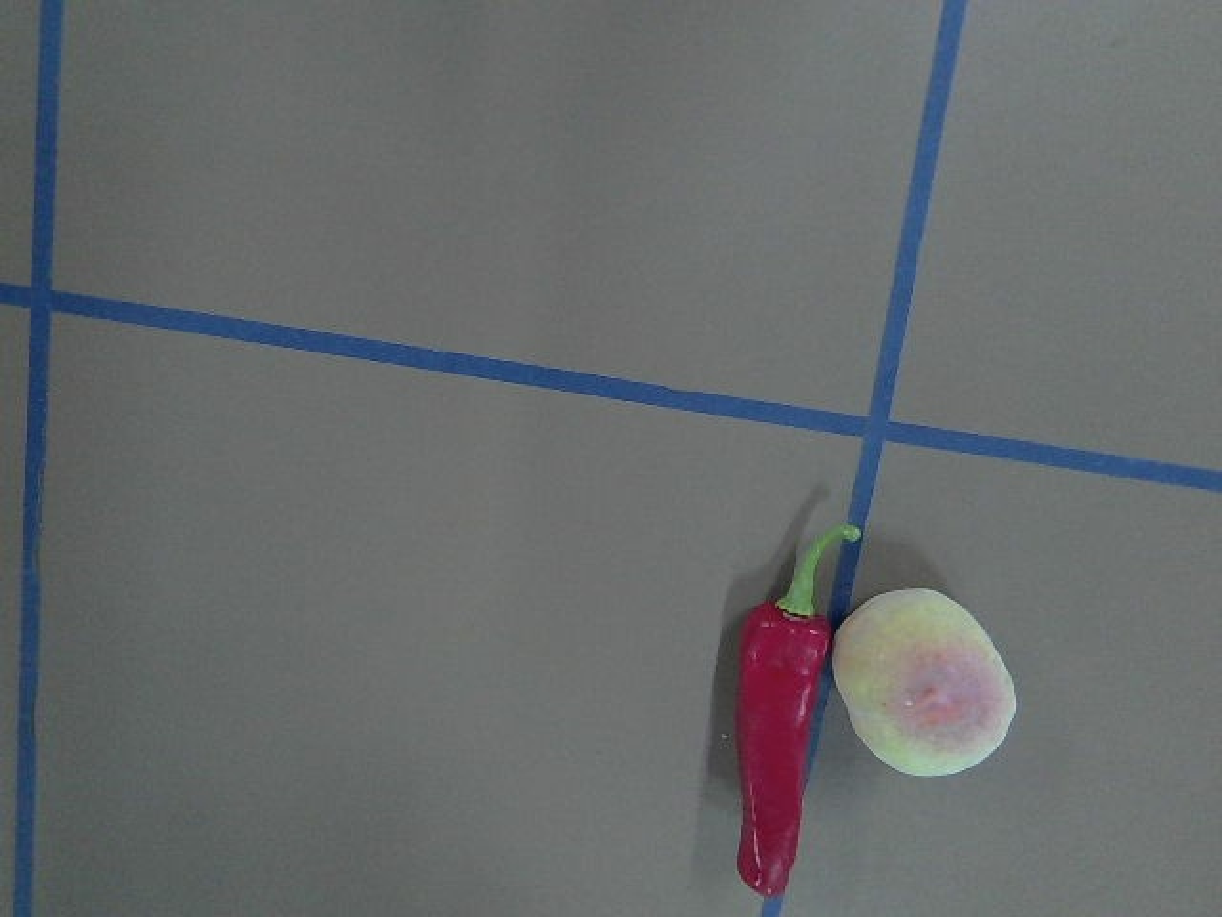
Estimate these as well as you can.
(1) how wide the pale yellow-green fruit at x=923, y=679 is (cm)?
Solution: Something like 7.0 cm.
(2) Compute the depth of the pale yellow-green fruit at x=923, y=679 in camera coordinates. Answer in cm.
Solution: About 37.8 cm from the camera.
